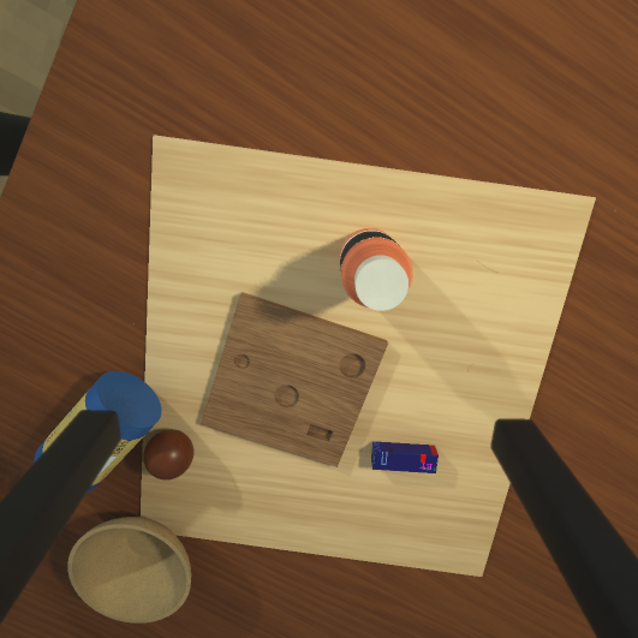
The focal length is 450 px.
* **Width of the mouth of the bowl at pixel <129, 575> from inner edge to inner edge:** 98 millimeters
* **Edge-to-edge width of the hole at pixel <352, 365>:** 21 millimeters
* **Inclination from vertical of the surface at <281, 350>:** 90°
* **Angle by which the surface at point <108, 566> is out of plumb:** 44°
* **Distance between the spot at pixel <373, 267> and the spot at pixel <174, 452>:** 225 millimeters
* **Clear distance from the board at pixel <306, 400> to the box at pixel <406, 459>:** 22 millimeters
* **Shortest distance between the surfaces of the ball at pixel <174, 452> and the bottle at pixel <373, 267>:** 187 millimeters
